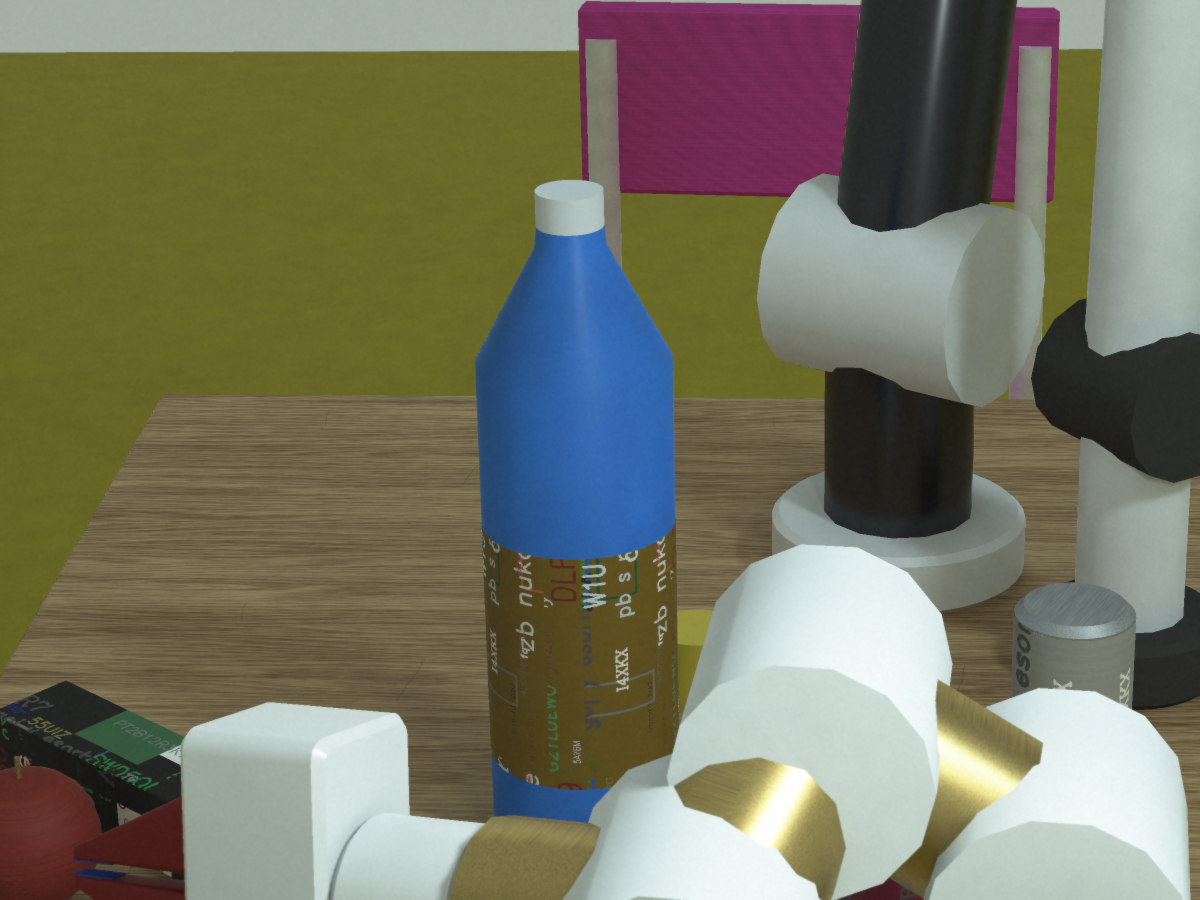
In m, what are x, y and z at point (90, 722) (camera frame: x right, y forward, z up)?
(-0.243, 1.447, -0.130)

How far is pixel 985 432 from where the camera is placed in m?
1.868

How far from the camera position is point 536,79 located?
5623mm

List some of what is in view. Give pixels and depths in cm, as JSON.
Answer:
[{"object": "bottle", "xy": [576, 521], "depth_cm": 132.5}]

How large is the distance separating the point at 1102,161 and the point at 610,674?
349mm

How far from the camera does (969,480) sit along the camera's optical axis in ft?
5.416

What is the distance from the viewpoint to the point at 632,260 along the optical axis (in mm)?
4649

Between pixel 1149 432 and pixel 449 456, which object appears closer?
pixel 1149 432

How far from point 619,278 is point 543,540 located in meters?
0.120

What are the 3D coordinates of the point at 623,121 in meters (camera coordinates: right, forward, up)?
(0.021, 2.700, 0.293)

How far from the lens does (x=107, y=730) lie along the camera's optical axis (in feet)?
4.720

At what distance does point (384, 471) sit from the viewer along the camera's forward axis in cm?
183.3

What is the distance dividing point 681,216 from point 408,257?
461 millimetres

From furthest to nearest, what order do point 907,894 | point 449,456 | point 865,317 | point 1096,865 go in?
1. point 449,456
2. point 865,317
3. point 907,894
4. point 1096,865

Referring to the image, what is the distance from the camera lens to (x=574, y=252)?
1.308 meters

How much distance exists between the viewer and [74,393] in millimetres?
4181

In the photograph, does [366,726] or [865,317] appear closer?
[366,726]

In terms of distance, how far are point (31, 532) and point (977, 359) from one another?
7.671 feet
